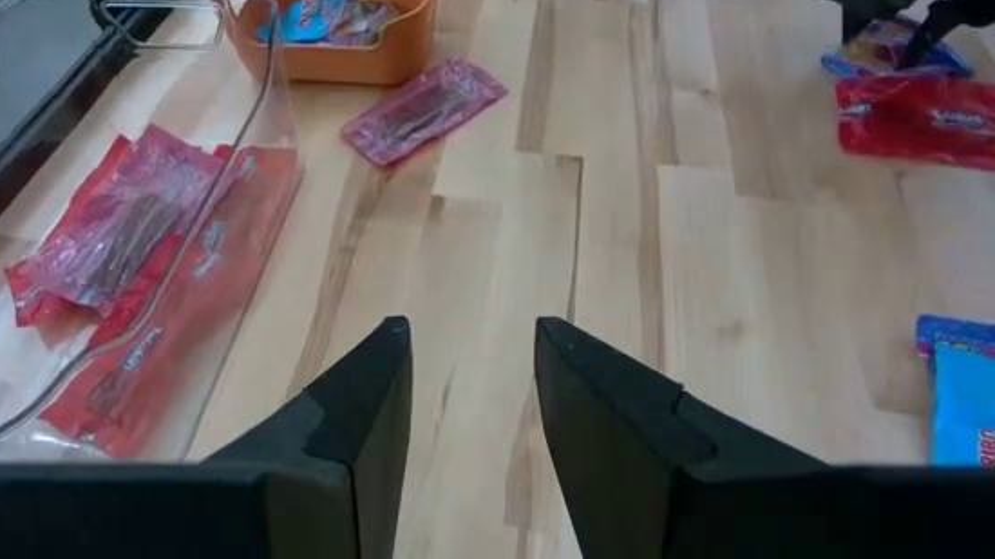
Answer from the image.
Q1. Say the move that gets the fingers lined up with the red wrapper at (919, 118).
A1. 0.290m right / 0.004m up.

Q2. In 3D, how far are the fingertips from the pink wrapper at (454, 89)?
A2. 0.324m.

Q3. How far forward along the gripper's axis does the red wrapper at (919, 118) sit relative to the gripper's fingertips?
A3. 0.259m.

